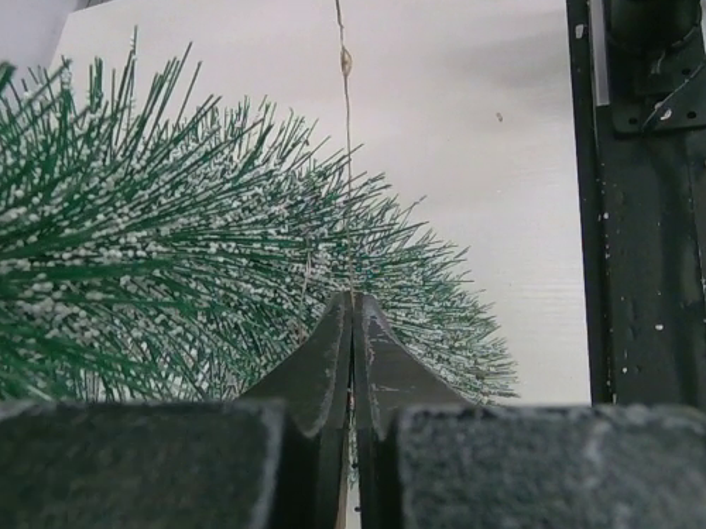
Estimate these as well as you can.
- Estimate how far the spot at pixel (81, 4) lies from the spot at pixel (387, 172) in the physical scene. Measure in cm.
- 66.5 cm
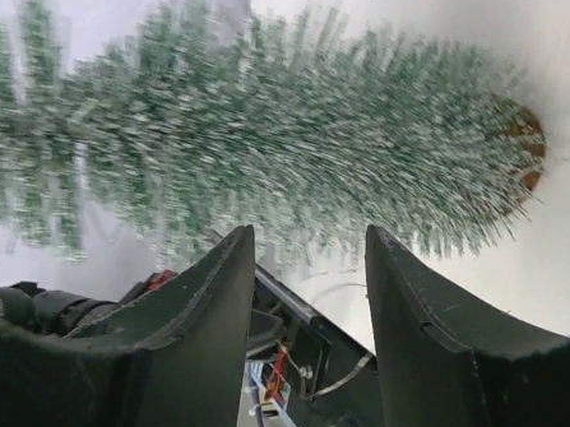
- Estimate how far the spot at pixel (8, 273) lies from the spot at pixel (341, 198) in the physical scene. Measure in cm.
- 67.1 cm
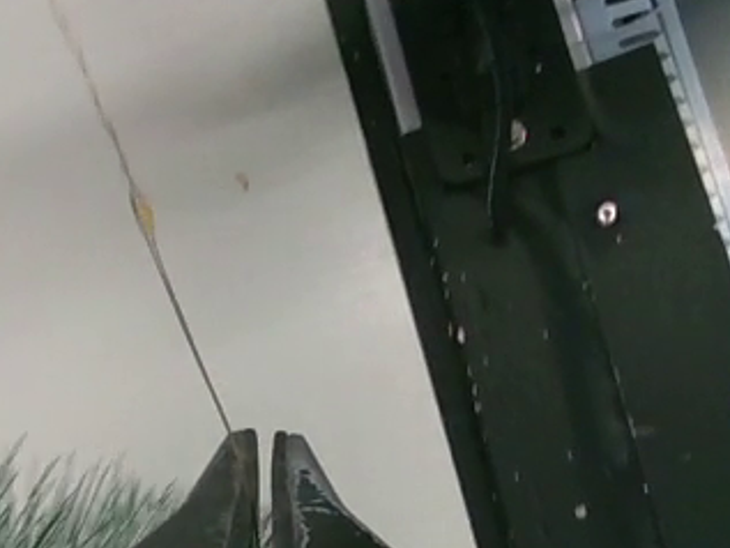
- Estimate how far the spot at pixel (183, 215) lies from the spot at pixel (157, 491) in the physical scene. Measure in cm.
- 13.6 cm
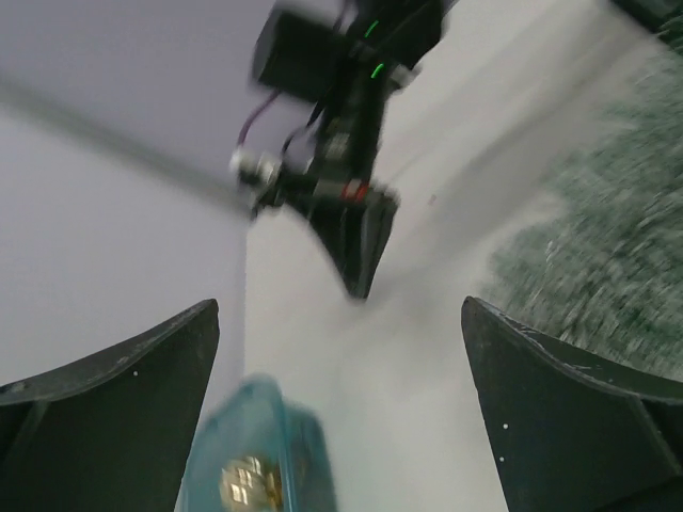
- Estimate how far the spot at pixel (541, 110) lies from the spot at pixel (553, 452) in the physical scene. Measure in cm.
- 43.3 cm
